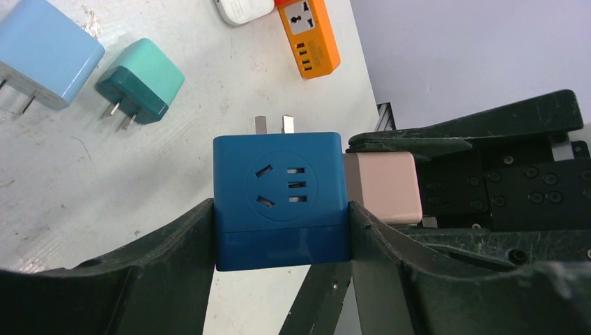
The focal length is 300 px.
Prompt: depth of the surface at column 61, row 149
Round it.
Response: Roughly 18 cm.

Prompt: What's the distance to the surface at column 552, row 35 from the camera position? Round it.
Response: 55 cm, roughly.

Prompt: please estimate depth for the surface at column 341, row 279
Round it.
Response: Roughly 50 cm.

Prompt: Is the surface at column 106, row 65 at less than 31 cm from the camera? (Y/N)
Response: Y.

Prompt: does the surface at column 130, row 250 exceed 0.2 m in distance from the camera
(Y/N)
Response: N.

